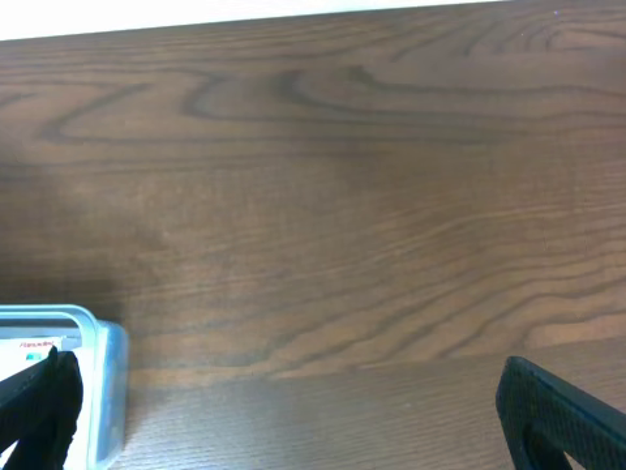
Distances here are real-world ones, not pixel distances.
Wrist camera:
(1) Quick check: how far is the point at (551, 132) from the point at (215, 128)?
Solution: Somewhere around 32.7 centimetres.
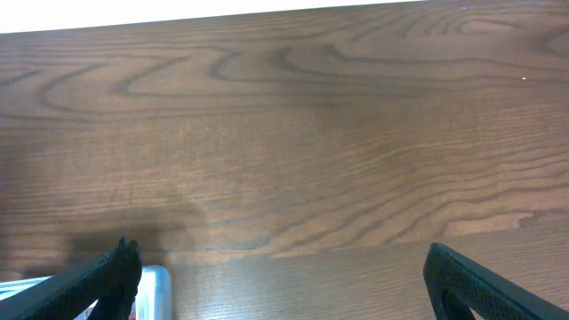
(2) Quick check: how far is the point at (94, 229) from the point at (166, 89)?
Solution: Somewhere around 20.4 centimetres.
